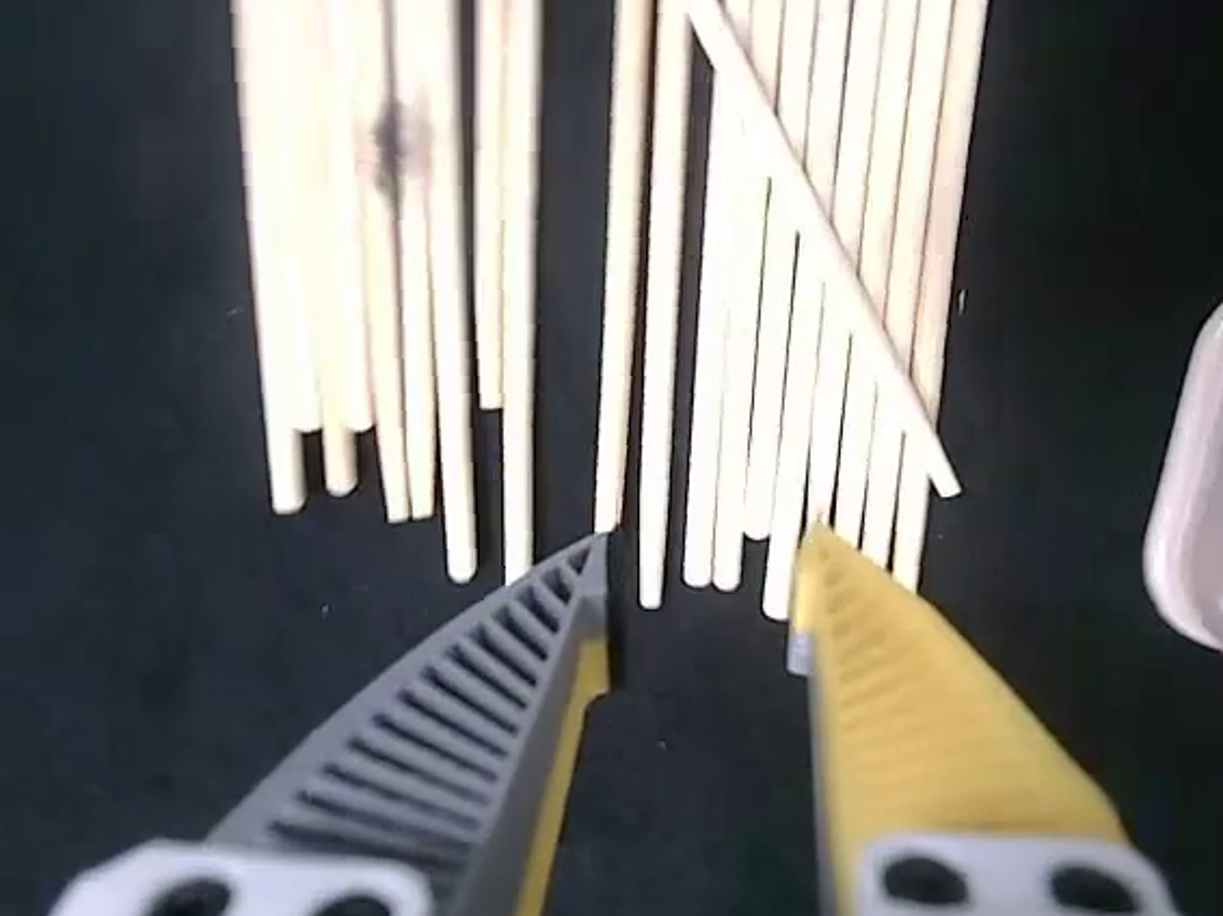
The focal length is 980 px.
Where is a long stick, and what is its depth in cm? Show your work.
Pixel: (675, 37)
Opposite edges: (652, 608), (674, 8)
Apparent size = sqrt((674 - 652)^2 + (608 - 8)^2) = 600 px
Real size: about 11.6 cm
Depth = focal length * real size / apparent size = 980 * 11.6 / 600 = 18.9 cm
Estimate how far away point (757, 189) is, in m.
0.179
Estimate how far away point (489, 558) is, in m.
0.204
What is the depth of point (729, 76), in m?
0.177
